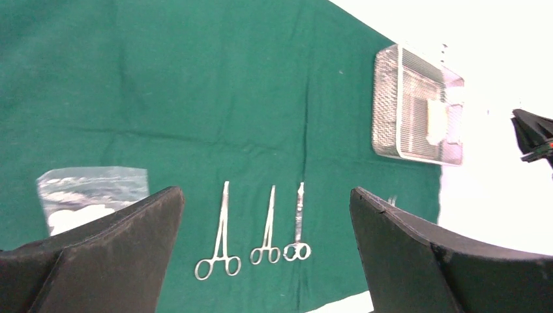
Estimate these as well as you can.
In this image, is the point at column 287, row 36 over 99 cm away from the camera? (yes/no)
no
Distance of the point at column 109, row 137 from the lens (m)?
Close to 0.33 m.
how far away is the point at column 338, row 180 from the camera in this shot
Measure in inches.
I'd estimate 22 in.
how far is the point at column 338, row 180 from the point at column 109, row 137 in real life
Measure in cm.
Approximately 40 cm.
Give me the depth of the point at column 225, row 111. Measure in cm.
I'd say 41 cm.
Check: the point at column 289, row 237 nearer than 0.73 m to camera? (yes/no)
yes
